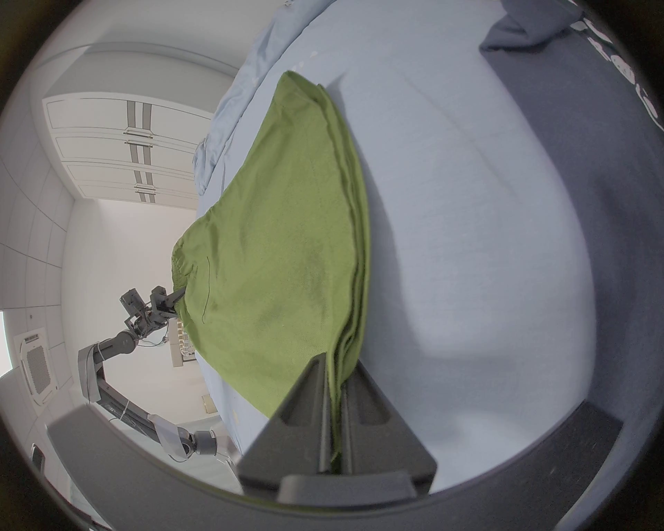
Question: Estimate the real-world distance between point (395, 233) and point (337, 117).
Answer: 8.8cm

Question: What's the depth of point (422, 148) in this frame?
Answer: 6.6cm

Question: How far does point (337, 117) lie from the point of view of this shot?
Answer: 9.6cm

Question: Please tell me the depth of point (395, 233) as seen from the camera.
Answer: 7.4cm

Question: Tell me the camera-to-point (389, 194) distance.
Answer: 7.7cm

